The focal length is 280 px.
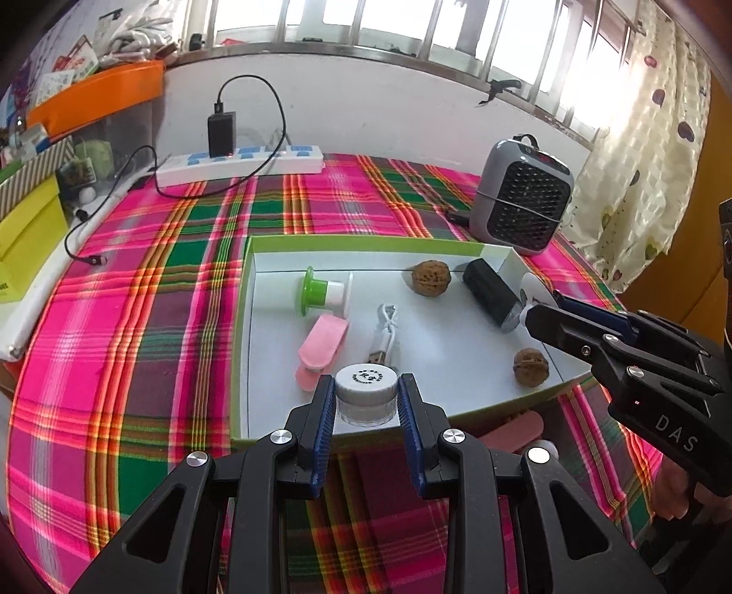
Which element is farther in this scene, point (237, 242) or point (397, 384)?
point (237, 242)

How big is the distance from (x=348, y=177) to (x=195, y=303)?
29.2 centimetres

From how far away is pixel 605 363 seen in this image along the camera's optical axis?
0.078 meters

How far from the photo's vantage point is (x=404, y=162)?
47.8cm

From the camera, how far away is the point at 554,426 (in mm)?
162

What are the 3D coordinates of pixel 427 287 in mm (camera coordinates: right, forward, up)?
(48, 215, 18)

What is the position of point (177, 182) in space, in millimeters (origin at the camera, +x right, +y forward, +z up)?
(-266, 303, 182)

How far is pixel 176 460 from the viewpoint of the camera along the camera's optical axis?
0.110 meters

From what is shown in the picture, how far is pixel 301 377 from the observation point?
0.149 metres

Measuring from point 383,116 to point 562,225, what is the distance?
598mm

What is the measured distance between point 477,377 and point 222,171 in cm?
39.0

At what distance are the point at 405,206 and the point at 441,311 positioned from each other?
175 mm

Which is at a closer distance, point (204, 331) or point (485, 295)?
point (204, 331)

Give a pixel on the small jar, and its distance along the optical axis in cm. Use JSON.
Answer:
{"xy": [367, 393], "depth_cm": 10.7}

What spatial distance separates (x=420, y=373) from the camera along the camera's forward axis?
17.6 centimetres

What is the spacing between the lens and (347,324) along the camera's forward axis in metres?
0.167

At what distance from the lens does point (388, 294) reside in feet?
0.720
